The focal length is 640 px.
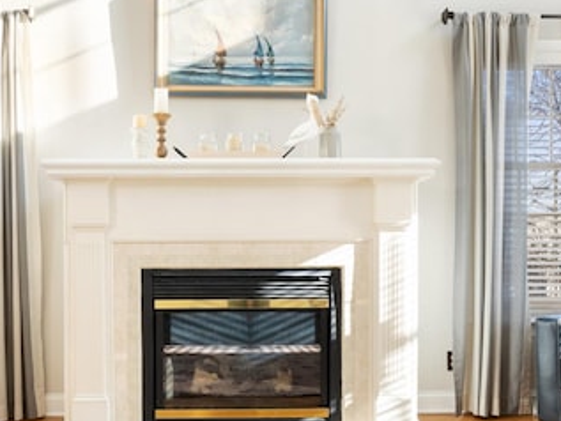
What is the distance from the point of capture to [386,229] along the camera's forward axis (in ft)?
10.7

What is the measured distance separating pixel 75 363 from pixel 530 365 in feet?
8.73

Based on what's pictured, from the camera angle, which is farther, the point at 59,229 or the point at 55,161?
the point at 59,229

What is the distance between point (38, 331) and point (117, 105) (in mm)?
1432

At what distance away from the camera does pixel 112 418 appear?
313 cm

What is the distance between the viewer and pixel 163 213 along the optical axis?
3.24m

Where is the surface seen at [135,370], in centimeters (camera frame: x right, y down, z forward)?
(-74, 81, 318)

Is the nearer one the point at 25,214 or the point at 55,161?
the point at 55,161

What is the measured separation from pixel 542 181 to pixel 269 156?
72.5 inches

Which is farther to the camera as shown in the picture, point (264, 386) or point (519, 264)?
point (519, 264)

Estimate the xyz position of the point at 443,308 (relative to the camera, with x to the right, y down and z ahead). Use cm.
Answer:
(100, 61, 398)

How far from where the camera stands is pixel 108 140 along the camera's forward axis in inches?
152

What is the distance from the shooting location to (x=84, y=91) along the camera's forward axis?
3.86 metres

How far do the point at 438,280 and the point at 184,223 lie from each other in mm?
1671

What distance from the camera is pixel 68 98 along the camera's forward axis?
12.6 ft

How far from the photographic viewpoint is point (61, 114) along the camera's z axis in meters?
3.84

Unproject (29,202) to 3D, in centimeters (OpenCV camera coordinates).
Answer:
(-148, -5, 371)

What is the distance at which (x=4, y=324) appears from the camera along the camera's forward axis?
3627 mm

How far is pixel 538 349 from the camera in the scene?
3.43 metres

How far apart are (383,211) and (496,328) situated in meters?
1.18

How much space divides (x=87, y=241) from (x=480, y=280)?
7.43 feet
